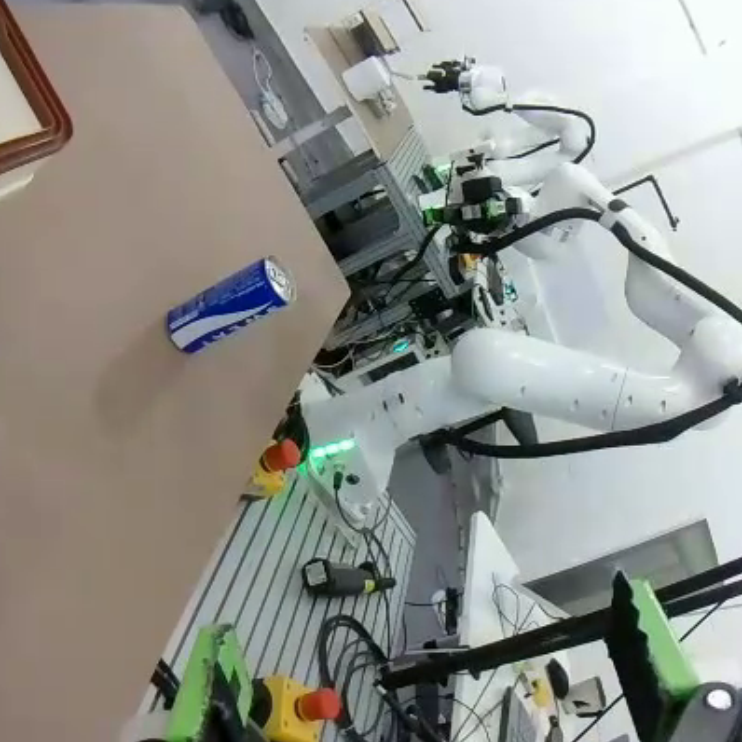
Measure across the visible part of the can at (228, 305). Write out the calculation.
Actual size ≈ 5.1 cm
Opposite edges: (218, 284), (240, 329)
Apparent size = √((240 - 218)² + (329 - 284)²) = 50 px
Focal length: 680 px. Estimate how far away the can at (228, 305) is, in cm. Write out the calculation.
Depth = focal length × actual size / apparent size = 680 × 5.1 / 50 = 69.4 cm
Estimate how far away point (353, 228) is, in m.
2.997
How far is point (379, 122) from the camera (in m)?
2.596
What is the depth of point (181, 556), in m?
0.577
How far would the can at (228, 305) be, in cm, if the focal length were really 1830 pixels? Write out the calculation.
Depth = focal length × actual size / apparent size = 1830 × 5.1 / 50 = 186.7 cm
